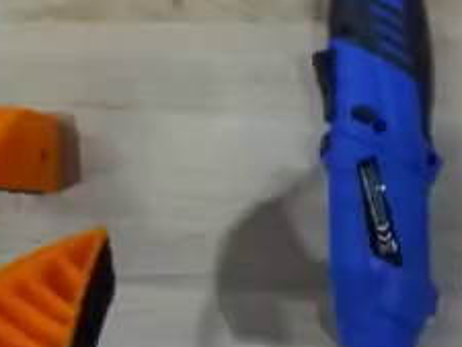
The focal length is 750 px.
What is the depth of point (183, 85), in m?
0.385
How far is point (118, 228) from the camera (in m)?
0.386
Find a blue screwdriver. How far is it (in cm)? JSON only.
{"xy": [374, 60], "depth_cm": 34.0}
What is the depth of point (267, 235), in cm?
38.1
